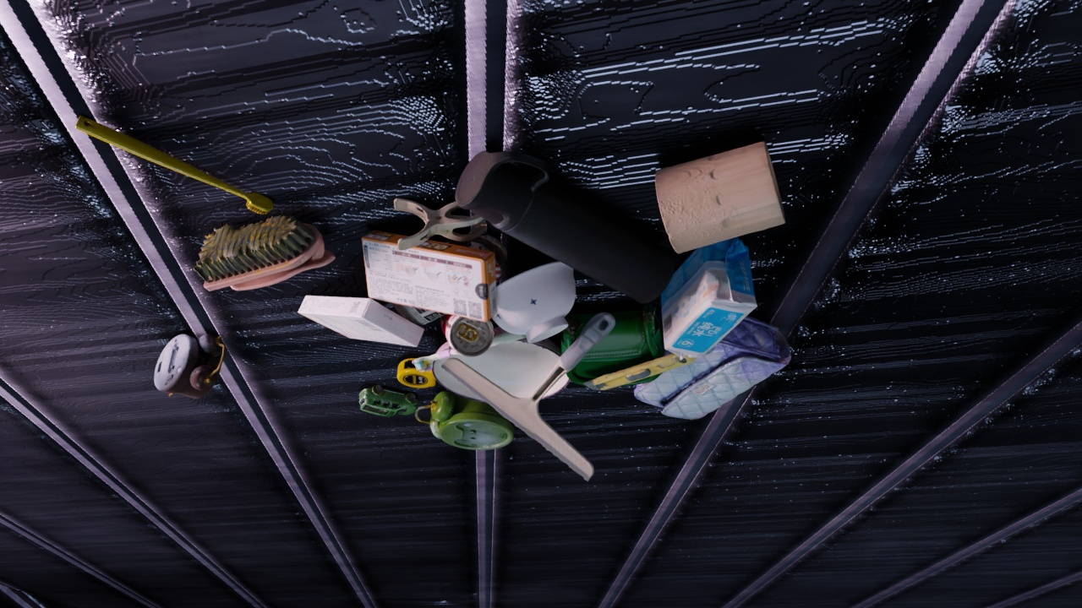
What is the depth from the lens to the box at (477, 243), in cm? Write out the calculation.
Edges: (483, 234), (415, 322)
Physical size across the line of sight ≈ 12.6 cm
Size in the image = √((483 - 415)² + (322 - 234)²) = 111 px
Focal length ≈ 780 px
Distance from the camera = focal length · physical size / size in the image = 780 · 12.6 / 111 = 88.5 cm
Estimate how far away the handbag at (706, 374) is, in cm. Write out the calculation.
Edges: (652, 405), (776, 328)
Physical size across the line of sight ≈ 19.4 cm
Size in the image = √((776 - 652)² + (405 - 328)²) = 146 px
Distance from the camera = focal length · physical size / size in the image = 780 · 19.4 / 146 = 103.6 cm
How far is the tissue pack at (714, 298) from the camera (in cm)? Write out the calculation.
Edges: (663, 338), (749, 257)
Physical size across the line of sight ≈ 13.3 cm
Size in the image = √((749 - 663)² + (338 - 257)²) = 118 px
Distance from the camera = focal length · physical size / size in the image = 780 · 13.3 / 118 = 87.9 cm
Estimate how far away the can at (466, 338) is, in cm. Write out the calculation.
Edges: (444, 335), (494, 335)
Physical size across the line of sight ≈ 5.8 cm
Size in the image = 494 - 444 = 50 px
Distance from the camera = focal length · physical size / size in the image = 780 · 5.8 / 50 = 90.5 cm
